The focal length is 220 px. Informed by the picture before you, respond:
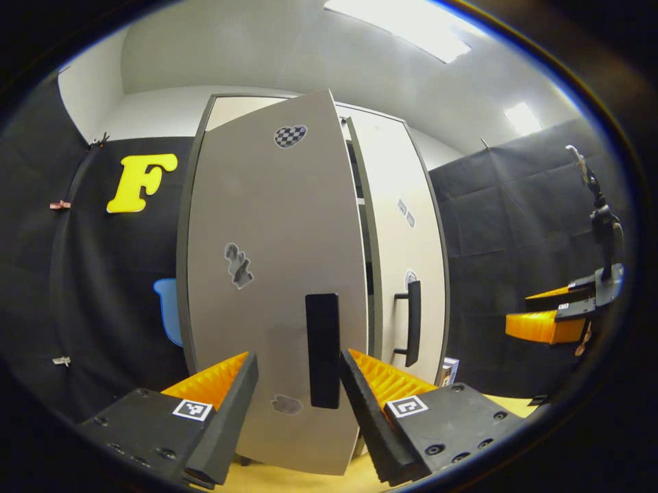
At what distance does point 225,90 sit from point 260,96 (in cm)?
115.7

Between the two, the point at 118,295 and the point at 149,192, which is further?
the point at 149,192

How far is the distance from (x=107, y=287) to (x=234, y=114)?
803 mm

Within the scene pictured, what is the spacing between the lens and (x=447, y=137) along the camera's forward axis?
76.90 inches

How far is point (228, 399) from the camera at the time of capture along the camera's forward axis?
0.07 m

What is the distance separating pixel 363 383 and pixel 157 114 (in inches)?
57.68

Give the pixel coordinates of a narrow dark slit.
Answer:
(369, 279)

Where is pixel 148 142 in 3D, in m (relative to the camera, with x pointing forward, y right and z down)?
(0.633, -0.790, -0.558)

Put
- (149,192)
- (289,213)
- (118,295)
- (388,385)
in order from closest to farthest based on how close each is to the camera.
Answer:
(388,385) → (289,213) → (118,295) → (149,192)

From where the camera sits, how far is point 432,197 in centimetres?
47.8

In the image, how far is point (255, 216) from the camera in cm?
27.8

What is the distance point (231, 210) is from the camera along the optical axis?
291 mm

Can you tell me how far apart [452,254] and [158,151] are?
5.359ft

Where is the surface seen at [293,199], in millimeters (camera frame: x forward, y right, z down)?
(267, -43, -67)

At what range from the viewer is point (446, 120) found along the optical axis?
1.70 meters

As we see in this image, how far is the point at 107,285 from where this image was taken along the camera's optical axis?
1.566ft

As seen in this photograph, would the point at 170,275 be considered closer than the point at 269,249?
No

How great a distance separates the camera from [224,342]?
26.5 cm
